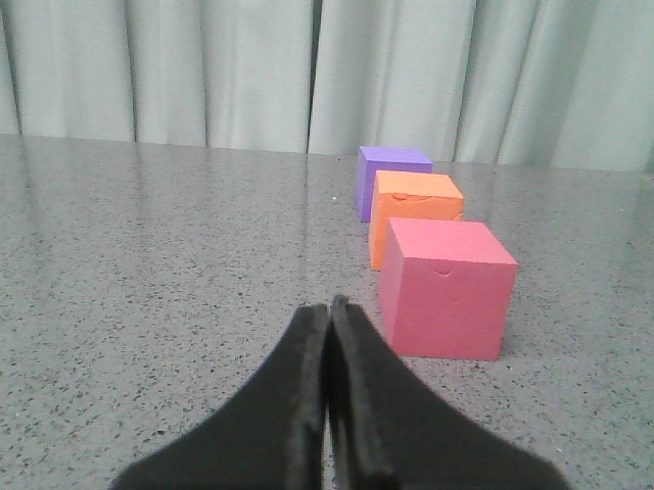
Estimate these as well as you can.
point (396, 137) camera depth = 708 millimetres
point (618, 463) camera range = 220 millimetres
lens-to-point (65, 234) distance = 396 millimetres
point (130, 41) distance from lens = 645 millimetres
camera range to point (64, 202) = 459 millimetres
